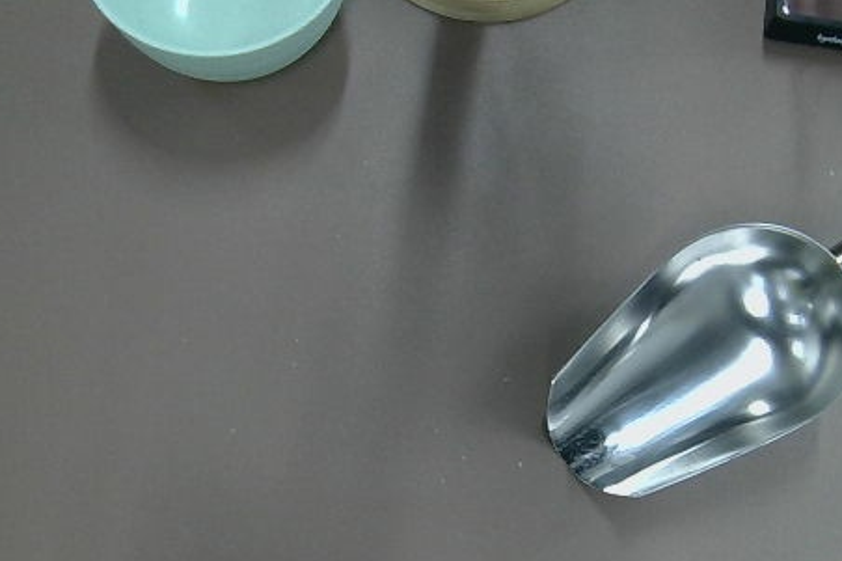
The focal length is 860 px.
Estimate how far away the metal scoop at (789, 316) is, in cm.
39.1
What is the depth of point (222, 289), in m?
0.434
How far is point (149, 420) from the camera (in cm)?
42.1
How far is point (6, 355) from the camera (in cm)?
42.8
